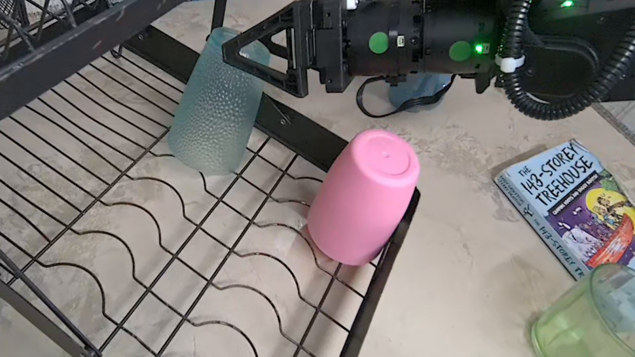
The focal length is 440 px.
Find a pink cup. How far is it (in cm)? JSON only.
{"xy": [360, 204], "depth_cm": 36.1}
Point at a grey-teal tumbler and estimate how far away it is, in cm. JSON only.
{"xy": [207, 139], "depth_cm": 43.1}
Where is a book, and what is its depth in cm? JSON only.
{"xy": [560, 188], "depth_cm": 52.5}
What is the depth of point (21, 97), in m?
0.17
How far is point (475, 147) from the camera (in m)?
0.57
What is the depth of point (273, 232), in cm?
42.7
